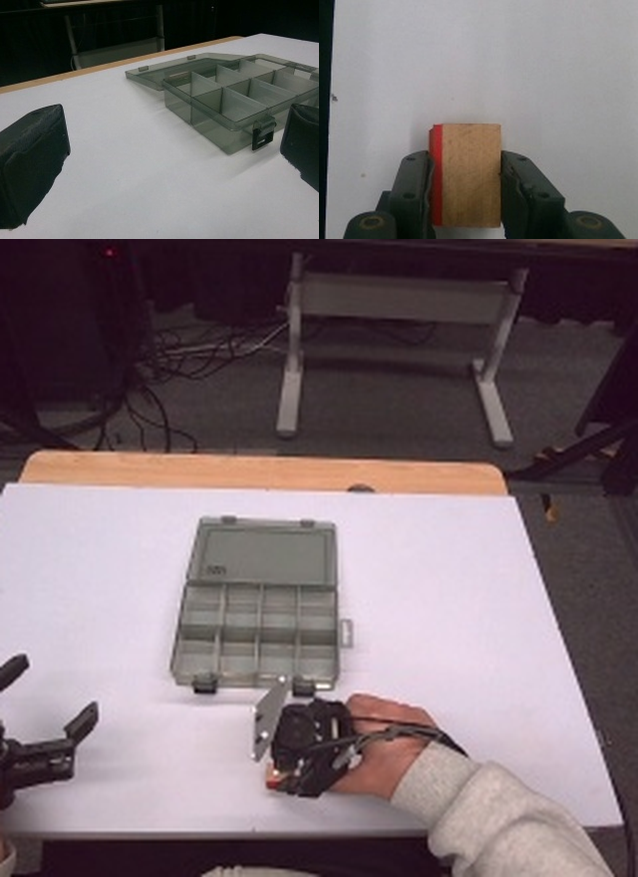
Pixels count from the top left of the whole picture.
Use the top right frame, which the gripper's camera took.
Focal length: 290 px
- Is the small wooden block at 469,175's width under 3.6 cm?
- yes
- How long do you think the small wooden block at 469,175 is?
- 2.9 cm
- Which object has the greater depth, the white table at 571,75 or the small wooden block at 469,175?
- the white table
